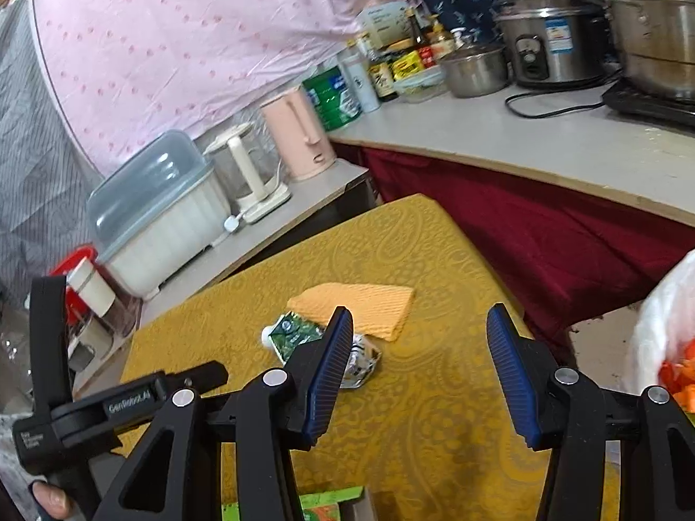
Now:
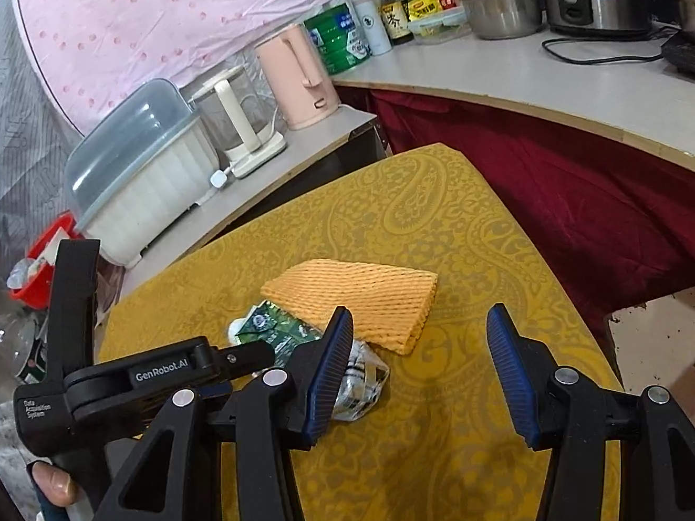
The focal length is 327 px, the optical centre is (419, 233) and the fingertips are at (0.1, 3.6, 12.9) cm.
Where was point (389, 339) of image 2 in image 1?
[380, 330]
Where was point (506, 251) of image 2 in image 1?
[463, 271]
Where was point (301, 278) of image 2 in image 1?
[315, 295]
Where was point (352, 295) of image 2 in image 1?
[354, 306]
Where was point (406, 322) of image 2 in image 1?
[392, 320]
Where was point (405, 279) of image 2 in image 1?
[391, 292]
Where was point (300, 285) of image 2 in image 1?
[316, 301]
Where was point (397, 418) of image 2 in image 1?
[387, 383]
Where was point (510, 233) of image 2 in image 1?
[467, 259]
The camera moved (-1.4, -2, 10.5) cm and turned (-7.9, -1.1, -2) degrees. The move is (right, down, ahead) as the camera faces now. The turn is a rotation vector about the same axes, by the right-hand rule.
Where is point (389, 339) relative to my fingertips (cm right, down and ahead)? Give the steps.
In image 1: (380, 330)
Lens distortion: small
Corrected for the turn = (380, 330) rotated by (7.9, 1.1, 2) degrees = (385, 281)
Shift in y = 281 - 339 = -58 px
Pixels from centre = 281 - 233 = 48 px
Depth = (focal length * move down - pixels from centre * move ahead) / shift = (327 * (-2) - 48 * 10.5) / (-58) = (-654 - 504) / (-58) = -1158 / (-58) = 20.0 cm
Right of the camera ~ -1.9 cm
Down from the camera ~ 6.7 cm
From the fingertips = (right, down, depth) - fingertips = (-1.9, 6.7, 20.0) - (0.1, 3.6, 12.9) = (-2.0, 3.1, 7.1) cm
Between the fingers? no
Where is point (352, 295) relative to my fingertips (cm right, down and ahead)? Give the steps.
In image 1: (354, 306)
Lens distortion: small
Corrected for the turn = (354, 306) rotated by (7.9, 1.1, 2) degrees = (360, 257)
Shift in y = 257 - 295 = -38 px
Pixels from centre = 257 - 233 = 24 px
Depth = (focal length * move down - pixels from centre * move ahead) / shift = (327 * (-2) - 24 * 10.5) / (-38) = (-654 - 252) / (-38) = -906 / (-38) = 23.8 cm
Right of the camera ~ -5.0 cm
Down from the camera ~ 4.7 cm
From the fingertips = (right, down, depth) - fingertips = (-5.0, 4.7, 23.8) - (0.1, 3.6, 12.9) = (-5.1, 1.1, 10.9) cm
Between the fingers? no
